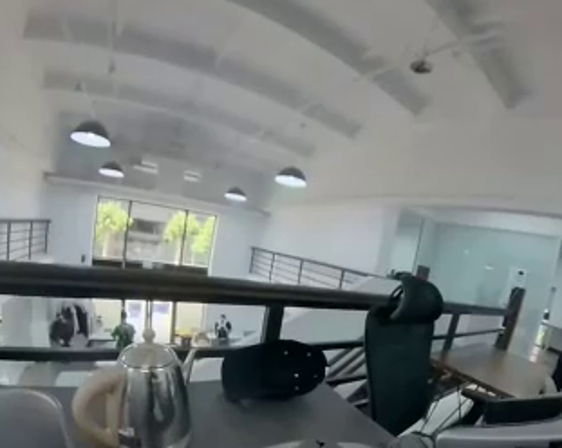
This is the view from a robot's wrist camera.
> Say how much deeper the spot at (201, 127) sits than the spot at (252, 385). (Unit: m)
5.15
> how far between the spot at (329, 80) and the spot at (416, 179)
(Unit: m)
2.00
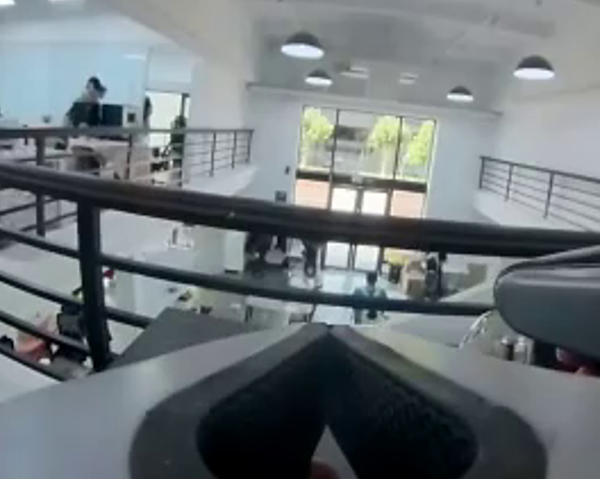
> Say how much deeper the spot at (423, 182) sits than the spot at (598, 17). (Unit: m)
3.67
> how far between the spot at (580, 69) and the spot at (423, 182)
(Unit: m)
3.71
